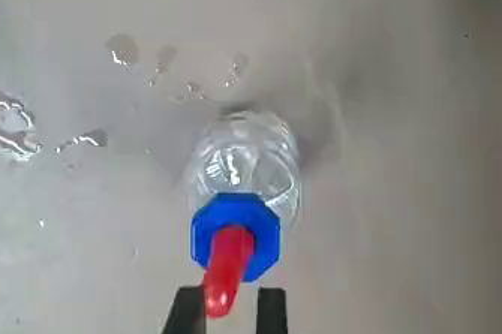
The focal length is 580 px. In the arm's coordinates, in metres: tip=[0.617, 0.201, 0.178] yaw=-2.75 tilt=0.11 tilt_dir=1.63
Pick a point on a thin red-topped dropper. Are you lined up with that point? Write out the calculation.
Thin red-topped dropper: pixel (231, 246)
Where the gripper would land: (249, 220)
Offset right in the picture ≈ -0.005 m
Offset up in the picture ≈ -0.004 m
Picture right, in the arm's axes = (cos(yaw), sin(yaw)) = (cos(-2.75), sin(-2.75)) = (-0.924, -0.382)
Picture up, in the arm's axes = (-sin(yaw), cos(yaw)) = (0.382, -0.924)
Move = offset right × picture right + offset up × picture up = -0.005 × (-0.924, -0.382) + (-0.004) × (0.382, -0.924) = (0.003, 0.006) m
Target = tip + move = (0.617, 0.201) + (0.003, 0.006) = (0.620, 0.207) m
Length of the move = √(0.003² + 0.006²) = 0.007 m
Lined up (within 0.02 m)? 0.007 < 0.02, so yes
